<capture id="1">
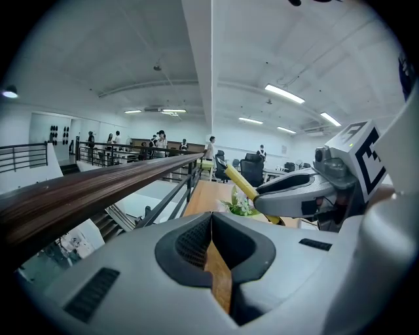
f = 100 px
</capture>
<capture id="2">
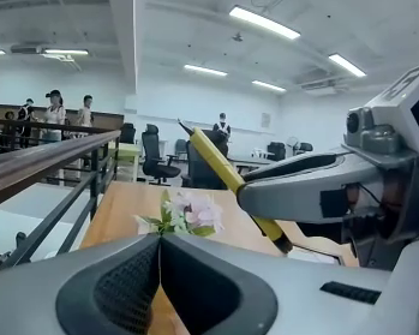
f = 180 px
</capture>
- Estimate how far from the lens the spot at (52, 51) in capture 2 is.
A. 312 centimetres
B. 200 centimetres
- A.
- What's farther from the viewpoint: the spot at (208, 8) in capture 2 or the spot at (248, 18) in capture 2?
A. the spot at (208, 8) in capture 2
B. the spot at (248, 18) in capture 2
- A.
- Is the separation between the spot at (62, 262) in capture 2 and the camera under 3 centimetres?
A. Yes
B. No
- B.
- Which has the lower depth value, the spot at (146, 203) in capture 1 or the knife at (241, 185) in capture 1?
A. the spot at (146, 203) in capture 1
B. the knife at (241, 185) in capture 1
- B.
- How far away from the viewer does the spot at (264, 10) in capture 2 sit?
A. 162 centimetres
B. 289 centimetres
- B.
